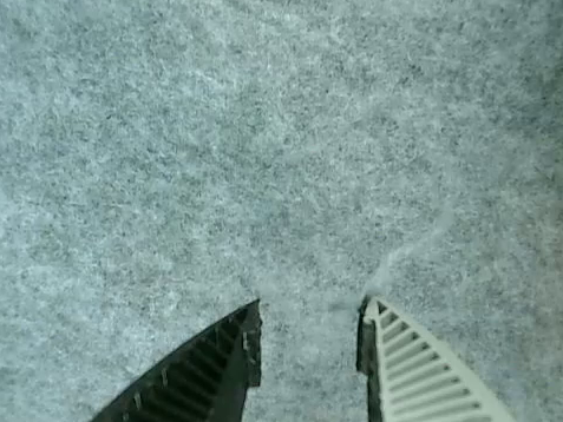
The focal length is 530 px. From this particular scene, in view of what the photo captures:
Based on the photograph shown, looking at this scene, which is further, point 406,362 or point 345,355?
point 345,355

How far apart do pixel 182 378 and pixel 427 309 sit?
8.2cm

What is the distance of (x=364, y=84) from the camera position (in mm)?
154

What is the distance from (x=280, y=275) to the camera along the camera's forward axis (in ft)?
0.508

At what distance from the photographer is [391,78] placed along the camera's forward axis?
15.4 cm

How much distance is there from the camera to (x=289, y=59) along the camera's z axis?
15.5 cm

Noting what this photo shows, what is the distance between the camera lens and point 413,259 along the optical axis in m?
0.154

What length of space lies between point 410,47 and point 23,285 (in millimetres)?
131

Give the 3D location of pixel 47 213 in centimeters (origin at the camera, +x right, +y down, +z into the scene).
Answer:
(-6.8, 0.1, 15.7)

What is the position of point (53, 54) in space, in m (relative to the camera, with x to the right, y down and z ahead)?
(-0.065, -0.044, 0.156)

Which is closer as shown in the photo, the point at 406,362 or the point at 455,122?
the point at 406,362

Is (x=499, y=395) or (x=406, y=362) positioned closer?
(x=406, y=362)

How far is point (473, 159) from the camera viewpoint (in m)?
0.154

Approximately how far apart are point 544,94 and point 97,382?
0.154m

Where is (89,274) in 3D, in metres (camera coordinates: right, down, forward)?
(-0.056, 0.019, 0.157)

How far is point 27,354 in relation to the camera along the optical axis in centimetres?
15.7

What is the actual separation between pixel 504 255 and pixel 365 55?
7.0 cm

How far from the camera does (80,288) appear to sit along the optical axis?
0.514 feet

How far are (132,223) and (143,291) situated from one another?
2.0cm

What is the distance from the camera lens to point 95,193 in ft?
0.514
